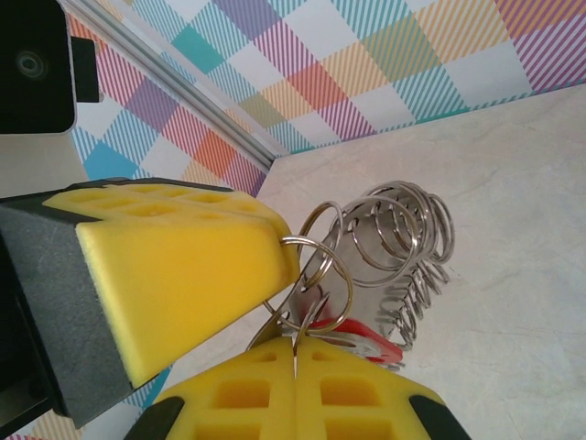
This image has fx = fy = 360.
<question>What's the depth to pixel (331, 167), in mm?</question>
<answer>Pixel (331, 167) sits about 707 mm away.</answer>
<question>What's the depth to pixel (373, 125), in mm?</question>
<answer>Pixel (373, 125) sits about 676 mm away.</answer>
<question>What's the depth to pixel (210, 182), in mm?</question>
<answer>Pixel (210, 182) sits about 858 mm away.</answer>
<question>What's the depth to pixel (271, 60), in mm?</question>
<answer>Pixel (271, 60) sits about 636 mm away.</answer>
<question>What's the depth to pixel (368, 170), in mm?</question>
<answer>Pixel (368, 170) sits about 622 mm away.</answer>
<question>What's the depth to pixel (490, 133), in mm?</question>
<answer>Pixel (490, 133) sits about 484 mm away.</answer>
